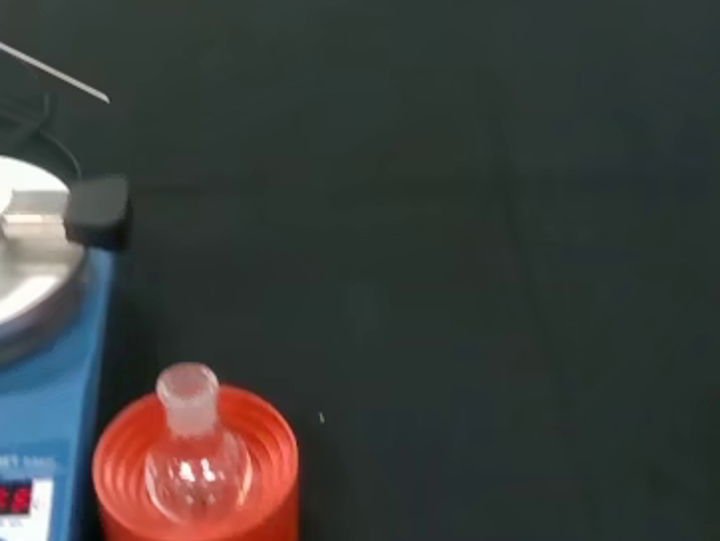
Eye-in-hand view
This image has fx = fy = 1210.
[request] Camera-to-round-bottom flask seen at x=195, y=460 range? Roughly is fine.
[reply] 0.55 meters
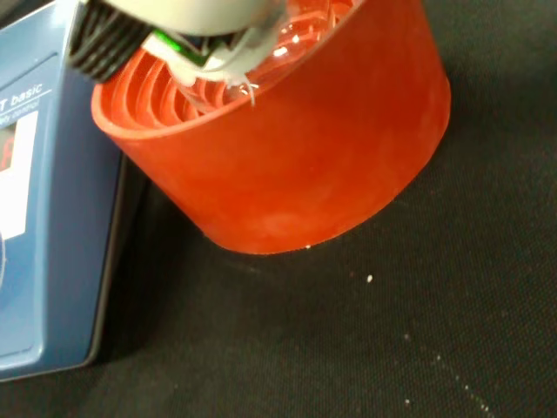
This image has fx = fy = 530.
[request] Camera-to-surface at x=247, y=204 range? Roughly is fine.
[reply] 0.14 meters
